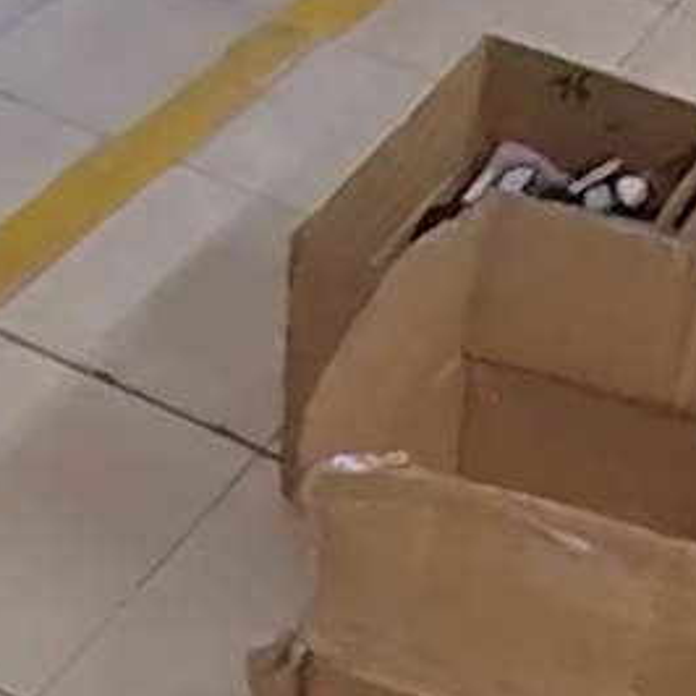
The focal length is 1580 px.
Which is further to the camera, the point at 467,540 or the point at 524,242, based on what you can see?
the point at 524,242

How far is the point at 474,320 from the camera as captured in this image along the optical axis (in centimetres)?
107.8

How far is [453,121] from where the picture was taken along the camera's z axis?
1.745m

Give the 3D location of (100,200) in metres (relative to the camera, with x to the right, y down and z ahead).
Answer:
(-0.307, -0.184, 2.029)

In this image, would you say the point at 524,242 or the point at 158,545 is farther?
the point at 158,545

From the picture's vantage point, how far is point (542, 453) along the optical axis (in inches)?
44.33

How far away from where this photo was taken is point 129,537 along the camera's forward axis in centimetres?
158.9

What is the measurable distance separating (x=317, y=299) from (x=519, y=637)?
2.650 ft

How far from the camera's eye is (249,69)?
220.8 centimetres

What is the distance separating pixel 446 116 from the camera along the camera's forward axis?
5.681 ft

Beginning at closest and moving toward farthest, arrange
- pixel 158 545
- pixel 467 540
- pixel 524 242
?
pixel 467 540 < pixel 524 242 < pixel 158 545

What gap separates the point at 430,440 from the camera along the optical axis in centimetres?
109.1

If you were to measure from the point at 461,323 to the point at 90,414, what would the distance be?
66.4cm

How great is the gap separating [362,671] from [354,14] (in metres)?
1.588

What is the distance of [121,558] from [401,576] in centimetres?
75.3

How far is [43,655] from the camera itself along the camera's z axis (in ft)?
5.078

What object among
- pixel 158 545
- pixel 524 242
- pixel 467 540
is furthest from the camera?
pixel 158 545

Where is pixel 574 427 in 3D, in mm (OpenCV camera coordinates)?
(160, 56, 1112)

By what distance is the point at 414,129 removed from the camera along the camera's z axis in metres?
1.686

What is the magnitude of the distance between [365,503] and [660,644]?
0.181 meters

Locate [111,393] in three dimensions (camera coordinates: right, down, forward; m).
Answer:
(-0.240, 0.047, 1.638)

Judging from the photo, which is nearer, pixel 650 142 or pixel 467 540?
pixel 467 540

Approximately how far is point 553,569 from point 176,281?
1.223 m
